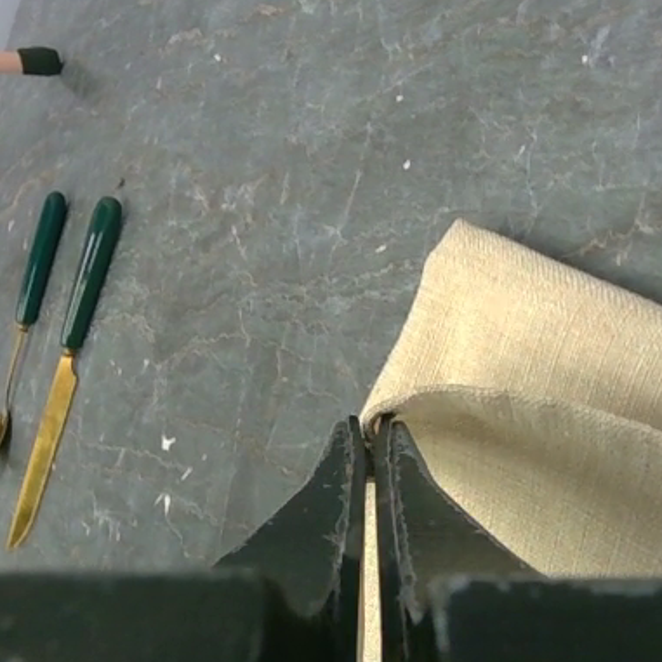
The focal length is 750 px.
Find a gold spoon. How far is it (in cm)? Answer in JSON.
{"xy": [56, 205], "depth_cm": 44.9}
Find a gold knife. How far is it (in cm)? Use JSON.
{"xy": [101, 237], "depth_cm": 38.4}
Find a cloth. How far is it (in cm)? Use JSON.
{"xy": [648, 452], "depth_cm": 14.7}
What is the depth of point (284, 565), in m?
0.079
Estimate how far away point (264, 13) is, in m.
0.325
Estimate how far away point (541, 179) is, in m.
0.197
